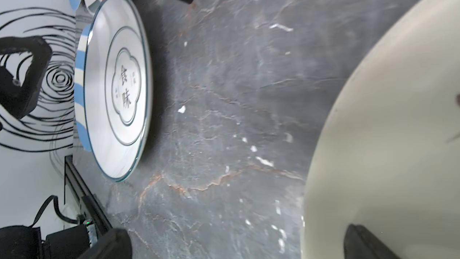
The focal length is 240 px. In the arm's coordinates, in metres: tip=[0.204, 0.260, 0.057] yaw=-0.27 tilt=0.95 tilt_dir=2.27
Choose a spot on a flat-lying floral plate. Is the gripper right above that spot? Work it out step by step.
Flat-lying floral plate: pixel (424, 109)
Where the gripper would land: (304, 203)
Error right in the picture ≈ 0.052 m
Error up in the picture ≈ 0.047 m
Picture right, in the arm's axes = (cos(yaw), sin(yaw)) = (cos(-0.27), sin(-0.27)) = (0.964, -0.267)
Picture up, in the arm's axes = (-sin(yaw), cos(yaw)) = (0.267, 0.964)
Move = error right × picture right + error up × picture up = 0.052 × (0.964, -0.267) + 0.047 × (0.267, 0.964) = (0.063, 0.031) m
New position = tip + move = (0.204, 0.260) + (0.063, 0.031) = (0.267, 0.291) m
Length of the move = √(0.063² + 0.031²) = 0.070 m
Lined up (within 0.02 m)? 0.070 ≥ 0.02, so no
